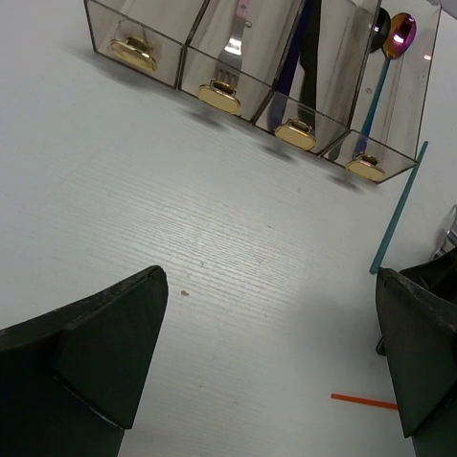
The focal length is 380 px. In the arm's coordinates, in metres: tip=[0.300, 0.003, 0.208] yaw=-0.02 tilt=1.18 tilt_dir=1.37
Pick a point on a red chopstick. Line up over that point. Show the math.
Red chopstick: at (354, 399)
Going straight down, the gripper lands at: (188, 307)
Error right in the picture: about 0.165 m
Error up in the picture: about -0.085 m
Picture right, in the arm's axes = (cos(yaw), sin(yaw)) = (cos(-0.02), sin(-0.02)) = (1.000, -0.020)
Picture up, in the arm's axes = (-sin(yaw), cos(yaw)) = (0.020, 1.000)
Move = error right * picture right + error up * picture up = 0.165 * (1.000, -0.020) + (-0.085) * (0.020, 1.000) = (0.163, -0.088) m
Goal = tip + move = (0.300, 0.003) + (0.163, -0.088) = (0.463, -0.085) m
Distance to move = sqrt(0.163^2 + (-0.088)^2) = 0.185 m
Lined up before moving (within 0.02 m)? 0.185 >= 0.02, so no
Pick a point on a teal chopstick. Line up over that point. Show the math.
Teal chopstick: at (396, 217)
Going straight down, the gripper lands at: (188, 307)
Error right in the picture: about 0.222 m
Error up in the picture: about 0.104 m
Picture right, in the arm's axes = (cos(yaw), sin(yaw)) = (cos(-0.02), sin(-0.02)) = (1.000, -0.020)
Picture up, in the arm's axes = (-sin(yaw), cos(yaw)) = (0.020, 1.000)
Move = error right * picture right + error up * picture up = 0.222 * (1.000, -0.020) + 0.104 * (0.020, 1.000) = (0.224, 0.100) m
Goal = tip + move = (0.300, 0.003) + (0.224, 0.100) = (0.524, 0.103) m
Distance to move = sqrt(0.224^2 + 0.100^2) = 0.245 m
Lined up before moving (within 0.02 m)? 0.245 >= 0.02, so no
